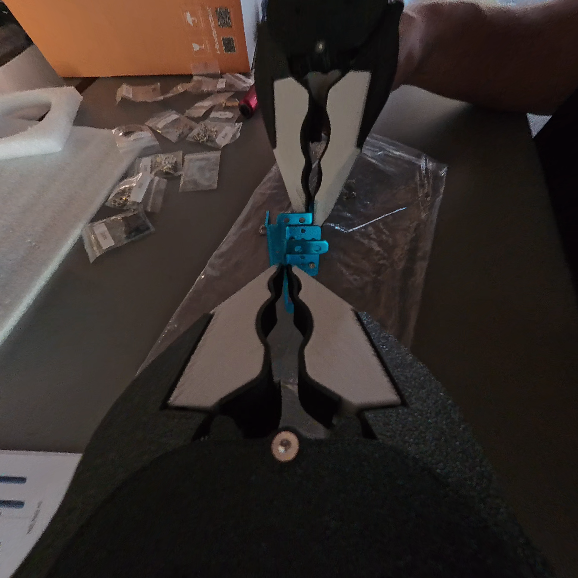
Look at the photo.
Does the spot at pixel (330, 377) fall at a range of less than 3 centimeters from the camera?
No
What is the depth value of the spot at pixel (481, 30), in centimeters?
23.0 centimeters
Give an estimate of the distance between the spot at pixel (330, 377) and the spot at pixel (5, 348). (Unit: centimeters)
25.7 centimeters
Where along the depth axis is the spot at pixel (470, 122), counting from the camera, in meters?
0.288 meters
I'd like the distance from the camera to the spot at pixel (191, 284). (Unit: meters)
0.206 meters
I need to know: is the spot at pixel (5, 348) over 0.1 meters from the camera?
Yes
